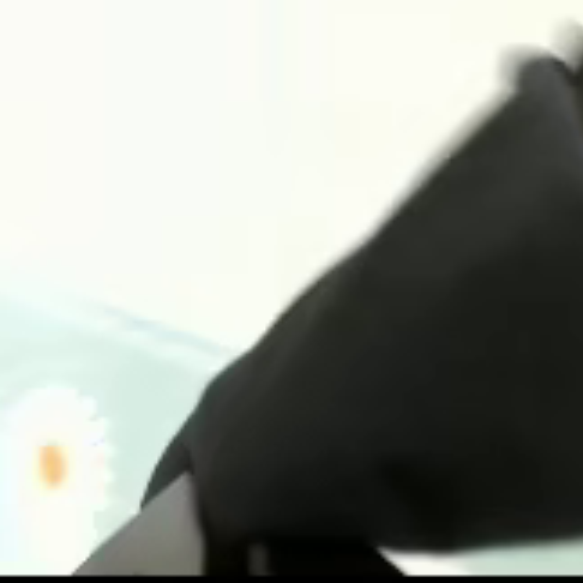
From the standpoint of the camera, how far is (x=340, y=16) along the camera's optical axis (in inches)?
18.76

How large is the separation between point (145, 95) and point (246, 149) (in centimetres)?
9.9

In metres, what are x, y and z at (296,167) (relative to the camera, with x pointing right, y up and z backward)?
(0.003, 0.074, -0.497)

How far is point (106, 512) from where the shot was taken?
1.947 feet

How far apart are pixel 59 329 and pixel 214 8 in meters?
0.26

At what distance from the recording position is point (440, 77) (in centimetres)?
44.2

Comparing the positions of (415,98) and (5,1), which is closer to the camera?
(415,98)

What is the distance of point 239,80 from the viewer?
52.0cm

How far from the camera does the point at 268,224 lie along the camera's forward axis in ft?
1.68

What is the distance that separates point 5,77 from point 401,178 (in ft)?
1.21

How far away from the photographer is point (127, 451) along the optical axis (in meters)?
0.58

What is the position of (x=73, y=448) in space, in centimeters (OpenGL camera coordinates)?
(-16.6, -11.9, -61.4)

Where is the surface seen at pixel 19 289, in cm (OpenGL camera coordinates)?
(-21.9, 0.2, -65.0)

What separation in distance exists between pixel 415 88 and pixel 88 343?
0.999 feet

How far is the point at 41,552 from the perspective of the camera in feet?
2.08

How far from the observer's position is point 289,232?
501 millimetres

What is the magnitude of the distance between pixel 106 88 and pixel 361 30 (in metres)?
0.21

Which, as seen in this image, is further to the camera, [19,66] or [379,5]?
[19,66]

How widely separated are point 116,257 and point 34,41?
19.1cm

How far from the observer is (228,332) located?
530 millimetres

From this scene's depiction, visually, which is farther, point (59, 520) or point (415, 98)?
point (59, 520)
